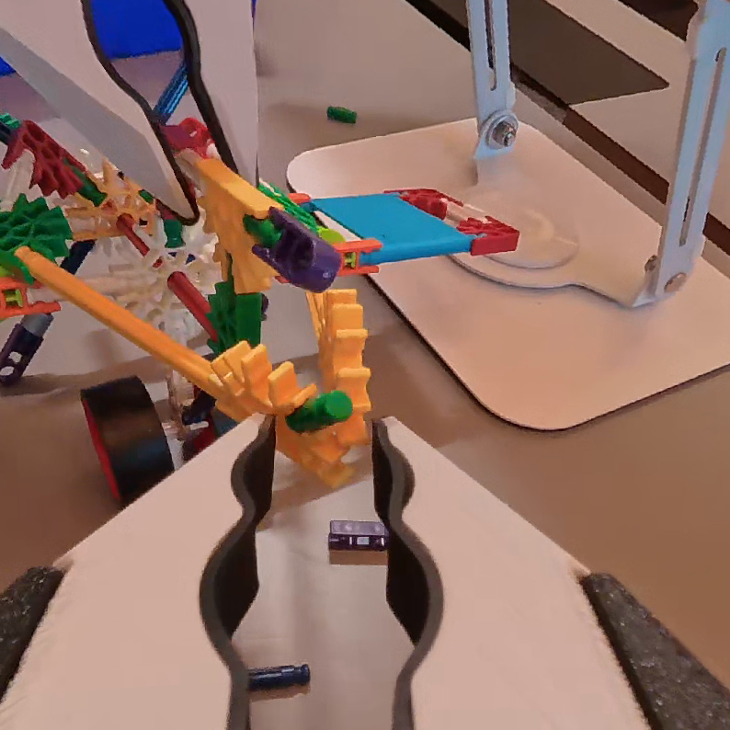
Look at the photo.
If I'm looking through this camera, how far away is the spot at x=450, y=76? 540 mm
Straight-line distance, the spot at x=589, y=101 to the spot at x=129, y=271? 397 mm
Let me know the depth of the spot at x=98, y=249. 246 mm
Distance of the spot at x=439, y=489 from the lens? 110 mm
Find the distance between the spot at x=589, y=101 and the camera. 537 mm
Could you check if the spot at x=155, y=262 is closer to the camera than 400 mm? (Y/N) Y
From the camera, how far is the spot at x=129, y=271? 234 mm
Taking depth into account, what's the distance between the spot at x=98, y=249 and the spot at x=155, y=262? 26 mm
